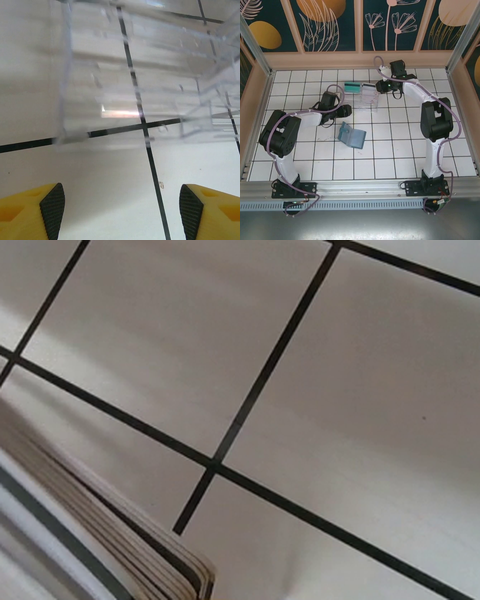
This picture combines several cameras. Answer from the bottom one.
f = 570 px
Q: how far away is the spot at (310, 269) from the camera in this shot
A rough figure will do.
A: 0.23 meters
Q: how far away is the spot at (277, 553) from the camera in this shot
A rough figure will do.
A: 0.20 meters
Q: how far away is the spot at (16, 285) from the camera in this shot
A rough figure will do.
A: 0.24 meters
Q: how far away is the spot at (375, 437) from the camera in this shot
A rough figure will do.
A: 0.21 meters
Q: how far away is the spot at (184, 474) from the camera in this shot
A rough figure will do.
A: 0.21 meters
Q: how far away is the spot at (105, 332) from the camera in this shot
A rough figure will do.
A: 0.23 meters
